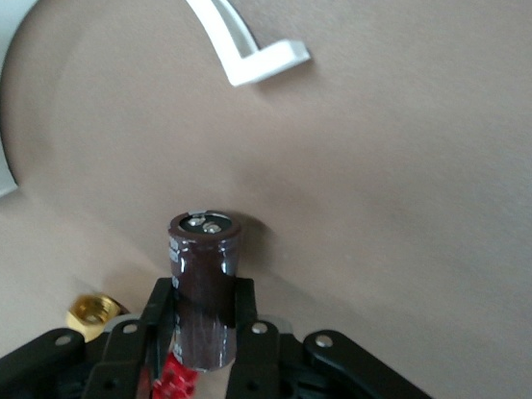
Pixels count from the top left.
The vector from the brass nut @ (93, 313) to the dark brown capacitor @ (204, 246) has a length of 3.8 in.
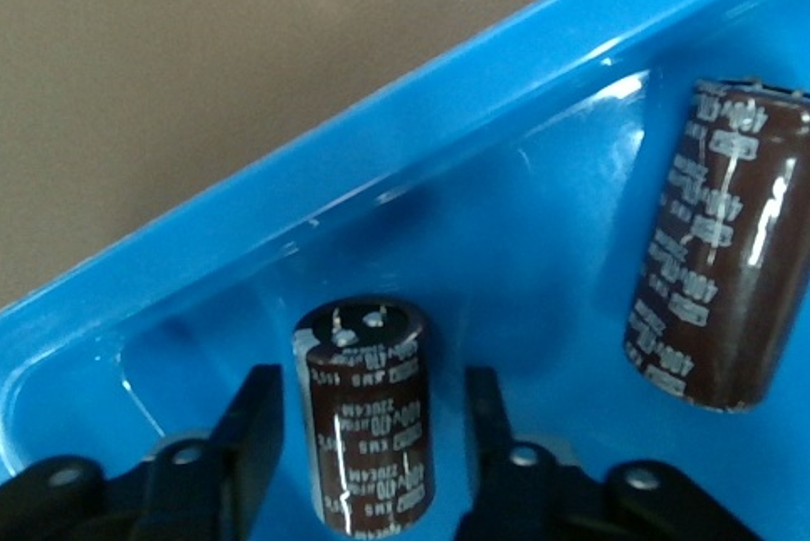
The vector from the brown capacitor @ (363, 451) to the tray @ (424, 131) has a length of 2.7 in.
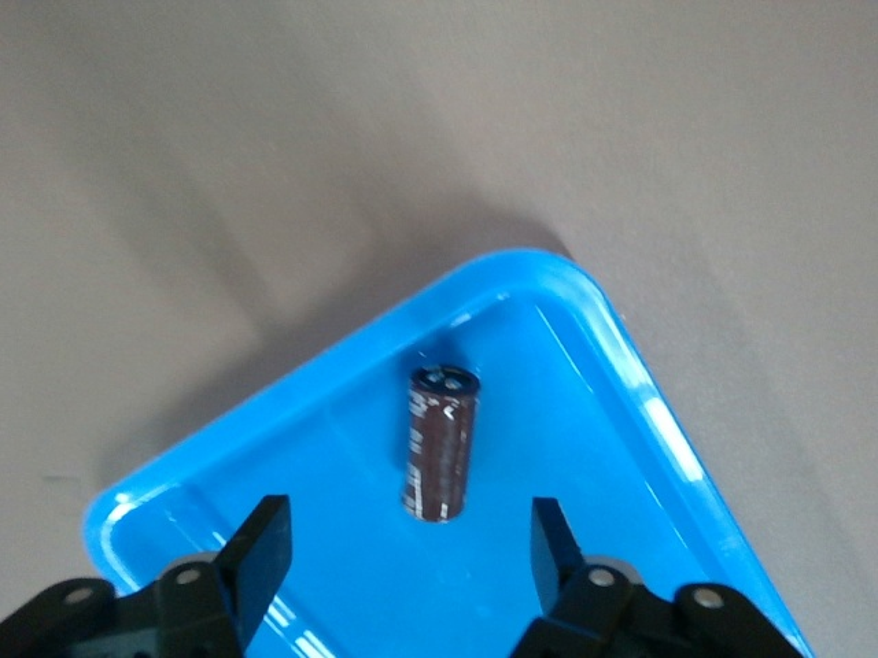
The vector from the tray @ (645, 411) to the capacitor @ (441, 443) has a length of 3.1 in.
